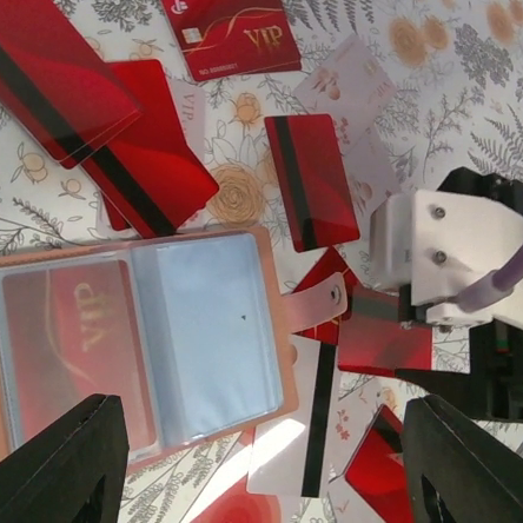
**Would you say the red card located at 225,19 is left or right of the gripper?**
left

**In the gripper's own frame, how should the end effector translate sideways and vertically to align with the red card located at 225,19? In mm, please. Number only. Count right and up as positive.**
[-25, 62]

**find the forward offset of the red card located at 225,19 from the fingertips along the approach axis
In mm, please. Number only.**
262

